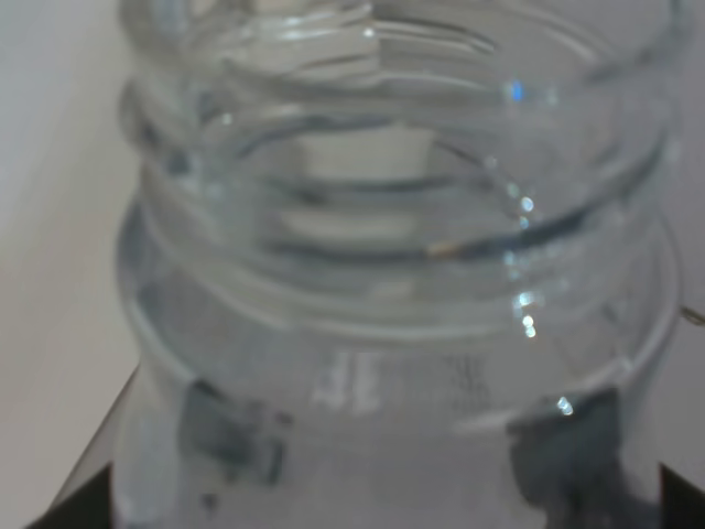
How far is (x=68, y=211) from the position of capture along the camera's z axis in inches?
9.45

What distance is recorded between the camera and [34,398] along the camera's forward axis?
0.28m

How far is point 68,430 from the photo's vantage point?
12.22 inches

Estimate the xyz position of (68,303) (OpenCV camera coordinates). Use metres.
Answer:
(-0.112, 0.014, 0.266)

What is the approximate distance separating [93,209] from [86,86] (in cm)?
4.9

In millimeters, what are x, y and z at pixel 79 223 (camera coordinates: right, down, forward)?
(-100, -17, 247)

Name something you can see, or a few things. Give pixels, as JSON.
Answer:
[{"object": "tipped bottle", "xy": [396, 276]}]

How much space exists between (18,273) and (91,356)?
71 millimetres

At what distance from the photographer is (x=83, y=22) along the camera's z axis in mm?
208

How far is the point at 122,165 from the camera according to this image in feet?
0.83

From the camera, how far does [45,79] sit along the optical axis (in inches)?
8.12

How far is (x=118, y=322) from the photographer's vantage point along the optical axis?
29.8 centimetres

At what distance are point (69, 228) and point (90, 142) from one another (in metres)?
0.03

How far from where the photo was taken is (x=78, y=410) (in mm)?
309

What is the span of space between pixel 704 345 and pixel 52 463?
0.947 feet
